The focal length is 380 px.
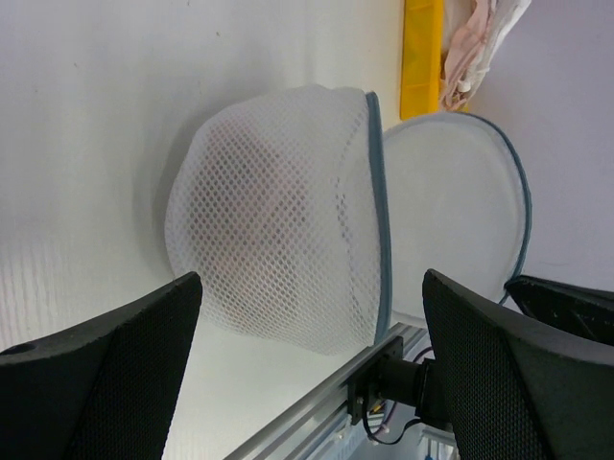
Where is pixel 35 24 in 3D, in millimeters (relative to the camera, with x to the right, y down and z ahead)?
(-135, -102, 182)

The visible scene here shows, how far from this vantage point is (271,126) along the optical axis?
219 millimetres

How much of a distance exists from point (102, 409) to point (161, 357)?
0.030 m

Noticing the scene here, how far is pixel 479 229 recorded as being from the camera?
0.834 ft

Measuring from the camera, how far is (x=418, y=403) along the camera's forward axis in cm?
52.3

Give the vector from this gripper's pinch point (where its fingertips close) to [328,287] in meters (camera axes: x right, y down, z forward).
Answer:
(0.011, 0.012, 0.061)

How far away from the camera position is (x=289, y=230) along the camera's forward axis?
20.8cm

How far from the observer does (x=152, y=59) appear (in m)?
0.236

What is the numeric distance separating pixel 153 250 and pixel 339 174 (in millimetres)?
134

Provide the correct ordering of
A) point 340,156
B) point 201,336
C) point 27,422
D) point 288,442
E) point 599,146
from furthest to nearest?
point 599,146 → point 288,442 → point 201,336 → point 340,156 → point 27,422

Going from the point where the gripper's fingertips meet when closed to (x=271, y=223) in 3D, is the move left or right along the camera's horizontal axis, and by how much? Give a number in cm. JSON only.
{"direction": "left", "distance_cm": 2.2}

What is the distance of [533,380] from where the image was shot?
0.239 feet

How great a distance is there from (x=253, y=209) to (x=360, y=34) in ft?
1.204

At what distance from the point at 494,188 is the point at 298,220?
13.8cm

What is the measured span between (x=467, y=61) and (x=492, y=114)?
0.185 metres

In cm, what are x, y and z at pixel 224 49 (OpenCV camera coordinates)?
(-6.8, -14.0, 28.5)

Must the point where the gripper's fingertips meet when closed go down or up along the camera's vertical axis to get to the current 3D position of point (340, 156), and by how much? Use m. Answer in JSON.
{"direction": "up", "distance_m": 0.059}

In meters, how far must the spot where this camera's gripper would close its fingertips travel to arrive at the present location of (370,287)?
0.067

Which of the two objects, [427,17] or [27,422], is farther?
[427,17]

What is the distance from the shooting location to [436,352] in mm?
132

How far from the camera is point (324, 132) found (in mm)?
208

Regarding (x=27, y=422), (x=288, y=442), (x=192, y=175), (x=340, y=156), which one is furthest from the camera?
(x=288, y=442)

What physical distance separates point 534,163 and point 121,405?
81.0 cm

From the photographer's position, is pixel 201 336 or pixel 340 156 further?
pixel 201 336

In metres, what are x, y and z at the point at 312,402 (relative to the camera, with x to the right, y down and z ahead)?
(0.000, 0.198, 0.434)

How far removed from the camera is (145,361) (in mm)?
100

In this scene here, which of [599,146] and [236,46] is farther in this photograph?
[599,146]
